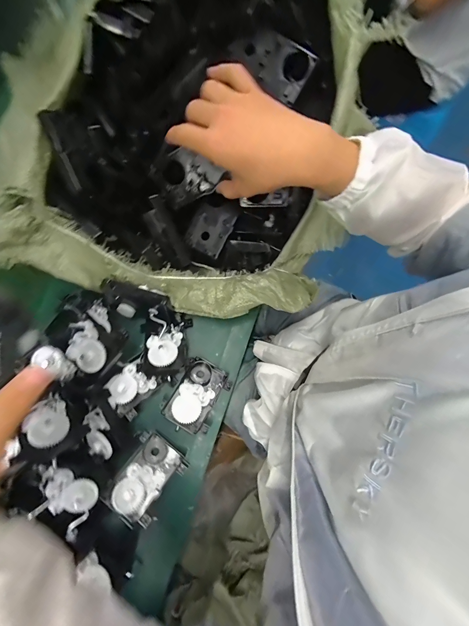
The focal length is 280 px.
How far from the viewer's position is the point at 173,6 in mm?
339

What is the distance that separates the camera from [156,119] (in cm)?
38.3

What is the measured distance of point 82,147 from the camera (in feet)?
1.30

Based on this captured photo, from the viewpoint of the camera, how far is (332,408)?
0.32 m

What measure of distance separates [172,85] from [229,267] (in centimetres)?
24.3

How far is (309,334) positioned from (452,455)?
0.35m

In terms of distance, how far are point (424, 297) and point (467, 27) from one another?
2.590 feet

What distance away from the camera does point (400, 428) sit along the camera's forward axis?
228mm

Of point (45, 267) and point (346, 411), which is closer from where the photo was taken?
point (346, 411)

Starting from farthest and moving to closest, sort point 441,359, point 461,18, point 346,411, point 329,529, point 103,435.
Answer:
point 461,18 > point 103,435 > point 346,411 > point 329,529 > point 441,359

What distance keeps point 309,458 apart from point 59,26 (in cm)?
61.9

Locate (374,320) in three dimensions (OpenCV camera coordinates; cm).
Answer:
(16.8, 0.9, 33.8)

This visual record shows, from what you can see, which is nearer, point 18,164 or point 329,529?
point 329,529

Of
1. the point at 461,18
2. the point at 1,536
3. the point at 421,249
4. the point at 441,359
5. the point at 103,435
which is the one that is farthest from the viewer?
the point at 461,18

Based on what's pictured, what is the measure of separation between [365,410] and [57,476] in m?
0.37

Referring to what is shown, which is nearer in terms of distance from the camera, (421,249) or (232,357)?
(421,249)

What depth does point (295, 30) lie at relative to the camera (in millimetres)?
324

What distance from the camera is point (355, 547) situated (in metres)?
0.22

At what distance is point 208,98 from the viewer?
28.8 centimetres

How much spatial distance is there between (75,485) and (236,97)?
0.47 meters

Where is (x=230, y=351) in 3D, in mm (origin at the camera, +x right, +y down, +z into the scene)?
(-6, 63, 462)

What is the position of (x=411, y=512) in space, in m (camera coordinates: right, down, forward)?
(0.119, 0.135, 0.190)

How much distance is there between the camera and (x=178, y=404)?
397 mm
